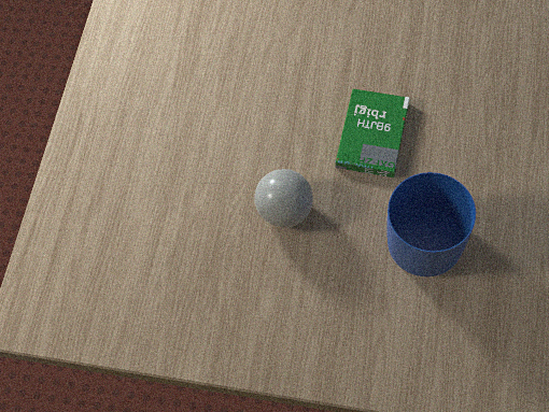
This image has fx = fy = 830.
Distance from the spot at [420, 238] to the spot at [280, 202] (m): 0.142
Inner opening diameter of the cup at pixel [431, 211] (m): 0.075
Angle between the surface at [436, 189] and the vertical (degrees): 2
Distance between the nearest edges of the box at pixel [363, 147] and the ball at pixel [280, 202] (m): 0.041
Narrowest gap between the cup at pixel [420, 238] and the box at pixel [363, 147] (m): 0.037
